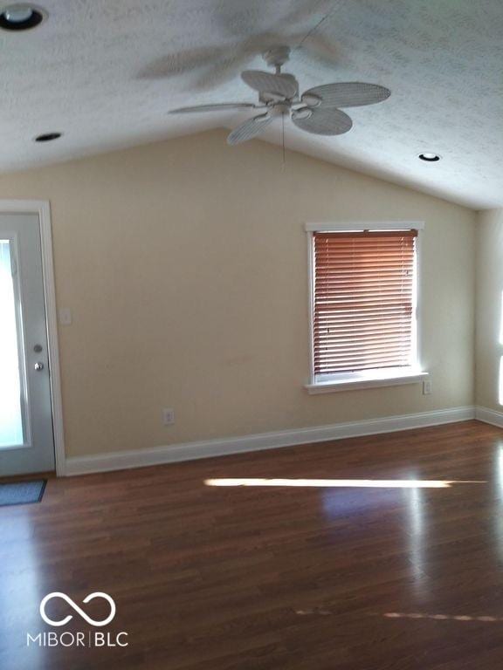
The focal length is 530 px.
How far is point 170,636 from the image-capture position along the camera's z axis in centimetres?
226

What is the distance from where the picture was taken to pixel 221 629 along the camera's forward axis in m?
2.29

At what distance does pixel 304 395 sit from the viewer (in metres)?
4.69

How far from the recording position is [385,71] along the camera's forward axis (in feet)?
9.32

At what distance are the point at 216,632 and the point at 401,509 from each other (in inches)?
61.9

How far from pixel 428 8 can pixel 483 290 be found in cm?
339

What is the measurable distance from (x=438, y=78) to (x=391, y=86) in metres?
0.31

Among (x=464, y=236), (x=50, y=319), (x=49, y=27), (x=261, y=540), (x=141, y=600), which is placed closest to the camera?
(x=49, y=27)

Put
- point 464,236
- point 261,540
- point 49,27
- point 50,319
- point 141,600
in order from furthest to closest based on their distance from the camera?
point 464,236
point 50,319
point 261,540
point 141,600
point 49,27

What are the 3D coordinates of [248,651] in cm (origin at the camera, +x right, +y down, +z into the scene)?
(-1, 130, 216)

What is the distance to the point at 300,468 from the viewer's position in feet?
13.5

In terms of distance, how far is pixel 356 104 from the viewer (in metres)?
2.44

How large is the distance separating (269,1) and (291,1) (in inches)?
4.2

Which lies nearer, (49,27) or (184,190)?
(49,27)

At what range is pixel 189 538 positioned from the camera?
3090 millimetres

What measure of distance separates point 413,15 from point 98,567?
3.08 meters

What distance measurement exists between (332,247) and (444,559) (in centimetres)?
276

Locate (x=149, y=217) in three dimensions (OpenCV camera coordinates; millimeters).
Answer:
(-798, -922, 4137)

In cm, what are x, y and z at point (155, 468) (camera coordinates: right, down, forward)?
(-76, 107, 420)

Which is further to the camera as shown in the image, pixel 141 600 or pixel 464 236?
pixel 464 236

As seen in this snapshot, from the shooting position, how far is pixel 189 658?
6.98 ft

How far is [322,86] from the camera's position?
89.7 inches

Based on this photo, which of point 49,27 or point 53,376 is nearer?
point 49,27
